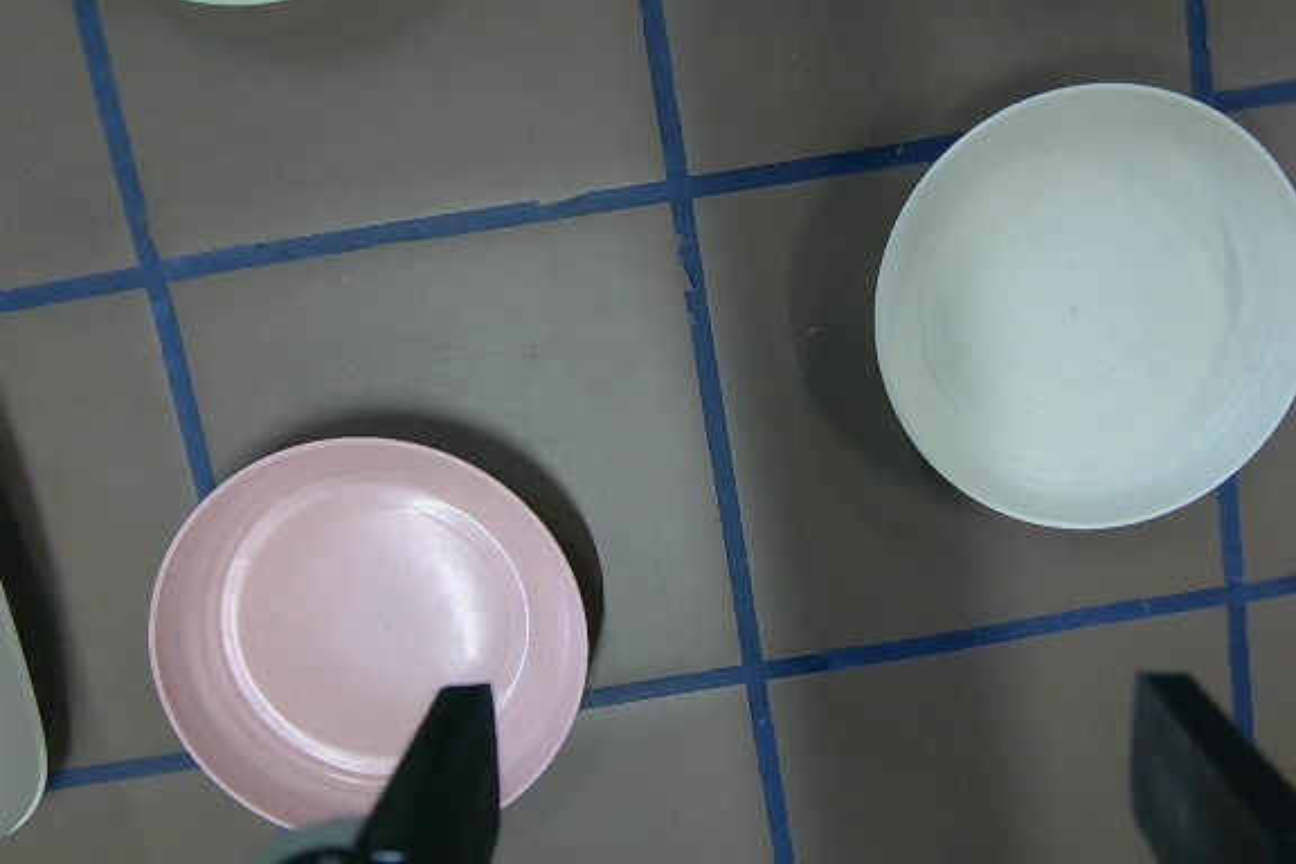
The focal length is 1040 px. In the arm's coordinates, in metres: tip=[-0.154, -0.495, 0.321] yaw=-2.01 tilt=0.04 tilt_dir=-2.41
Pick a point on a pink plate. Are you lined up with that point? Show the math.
Pink plate: at (352, 577)
Where the gripper would land: (730, 359)
Gap right in the image ≈ -0.185 m
Gap up in the image ≈ -0.101 m
Image right, in the arm's axes = (cos(yaw), sin(yaw)) = (cos(-2.01), sin(-2.01)) = (-0.425, -0.905)
Image up, in the arm's axes = (-sin(yaw), cos(yaw)) = (0.905, -0.425)
Move = gap right · image right + gap up · image up = -0.185 · (-0.425, -0.905) + (-0.101) · (0.905, -0.425) = (-0.013, 0.210) m
New position = tip + move = (-0.154, -0.495) + (-0.013, 0.210) = (-0.167, -0.285) m
Distance to move = √((-0.013)² + 0.210²) = 0.210 m
Lined up (within 0.02 m)? 0.210 ≥ 0.02, so no
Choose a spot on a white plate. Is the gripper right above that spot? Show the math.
White plate: at (1096, 295)
Where the gripper would land: (730, 359)
Gap right in the image ≈ 0.171 m
Gap up in the image ≈ 0.026 m
Image right, in the arm's axes = (cos(yaw), sin(yaw)) = (cos(-2.01), sin(-2.01)) = (-0.425, -0.905)
Image up, in the arm's axes = (-sin(yaw), cos(yaw)) = (0.905, -0.425)
Move = gap right · image right + gap up · image up = 0.171 · (-0.425, -0.905) + 0.026 · (0.905, -0.425) = (-0.049, -0.166) m
New position = tip + move = (-0.154, -0.495) + (-0.049, -0.166) = (-0.203, -0.661) m
Distance to move = √((-0.049)² + (-0.166)²) = 0.173 m
Lined up (within 0.02 m)? 0.173 ≥ 0.02, so no
